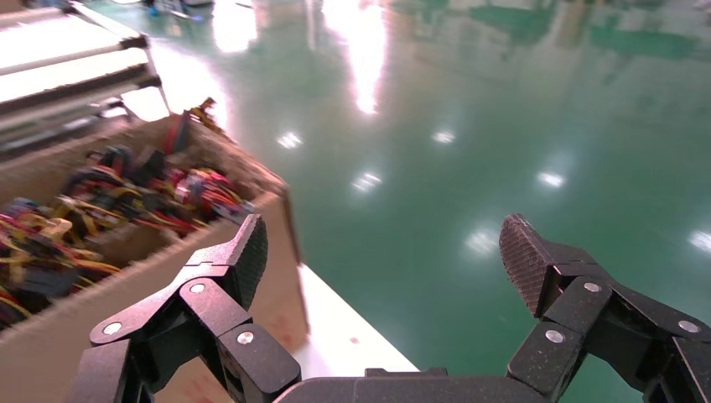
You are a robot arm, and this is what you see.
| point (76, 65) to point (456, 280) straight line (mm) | 1438 |
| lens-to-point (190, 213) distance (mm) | 356 |
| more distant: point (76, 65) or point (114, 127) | point (114, 127) |
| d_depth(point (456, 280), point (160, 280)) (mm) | 1156 |
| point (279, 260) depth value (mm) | 397 |
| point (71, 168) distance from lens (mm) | 434 |
